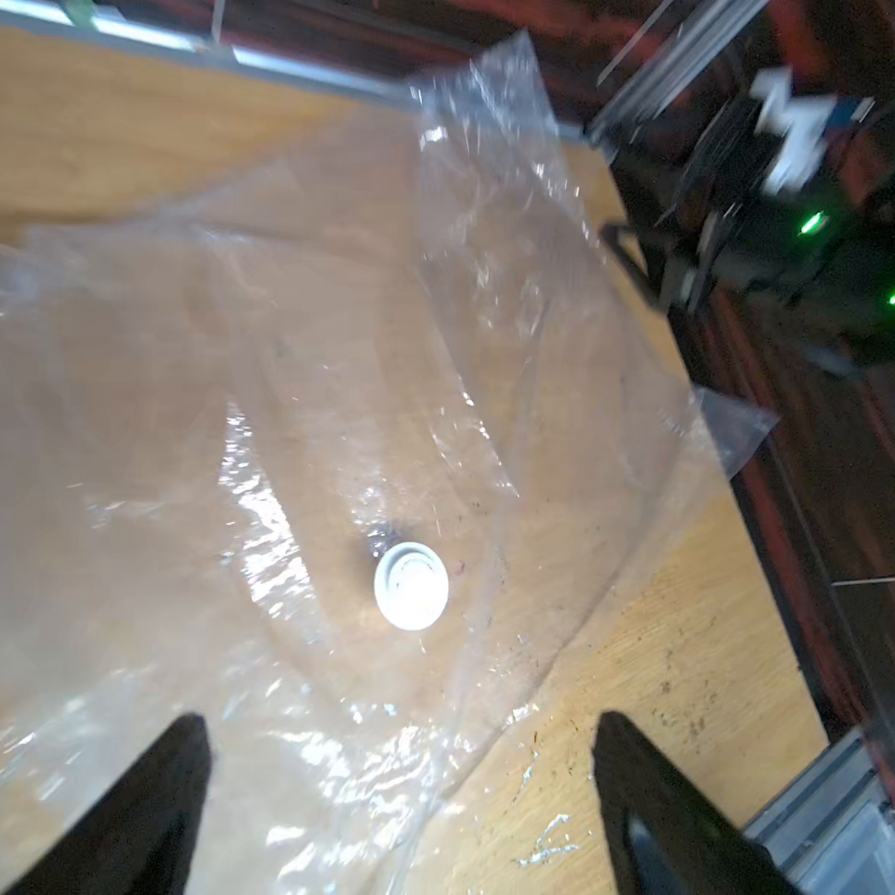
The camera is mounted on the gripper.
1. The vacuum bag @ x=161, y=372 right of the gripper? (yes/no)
no
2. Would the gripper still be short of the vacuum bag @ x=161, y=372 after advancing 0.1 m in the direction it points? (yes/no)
yes
